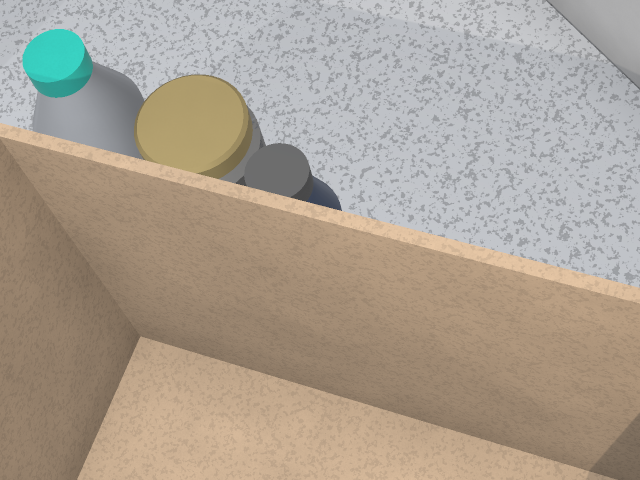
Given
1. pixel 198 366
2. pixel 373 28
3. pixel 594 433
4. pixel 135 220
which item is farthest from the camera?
pixel 373 28

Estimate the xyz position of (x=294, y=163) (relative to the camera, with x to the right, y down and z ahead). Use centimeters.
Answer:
(-1.2, -3.5, 57.0)

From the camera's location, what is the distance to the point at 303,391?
26.60 inches

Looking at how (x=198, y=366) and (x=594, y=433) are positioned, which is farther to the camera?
(x=198, y=366)

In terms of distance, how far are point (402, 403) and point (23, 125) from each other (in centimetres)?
30.9

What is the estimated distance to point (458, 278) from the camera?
0.48m

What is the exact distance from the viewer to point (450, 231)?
2.327 feet

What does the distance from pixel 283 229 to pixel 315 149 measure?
0.842 feet

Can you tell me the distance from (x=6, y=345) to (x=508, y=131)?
1.057ft

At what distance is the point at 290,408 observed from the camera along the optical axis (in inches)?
26.47

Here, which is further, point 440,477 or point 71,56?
point 440,477

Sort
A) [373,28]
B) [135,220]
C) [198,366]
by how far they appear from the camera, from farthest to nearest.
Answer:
[373,28] → [198,366] → [135,220]

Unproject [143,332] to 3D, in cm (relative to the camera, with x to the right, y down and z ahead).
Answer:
(-9.8, 5.1, 69.5)

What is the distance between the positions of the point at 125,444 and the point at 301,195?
0.20 metres

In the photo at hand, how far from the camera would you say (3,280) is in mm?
545

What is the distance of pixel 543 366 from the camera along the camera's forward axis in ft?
1.73

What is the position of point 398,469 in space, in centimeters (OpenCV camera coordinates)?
(4.1, 11.9, 64.9)

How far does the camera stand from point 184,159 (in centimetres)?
58.8

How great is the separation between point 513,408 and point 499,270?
15.0cm

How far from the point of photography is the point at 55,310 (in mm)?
599

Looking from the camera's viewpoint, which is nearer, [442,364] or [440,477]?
[442,364]

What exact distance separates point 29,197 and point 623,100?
360mm

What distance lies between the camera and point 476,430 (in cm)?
64.0
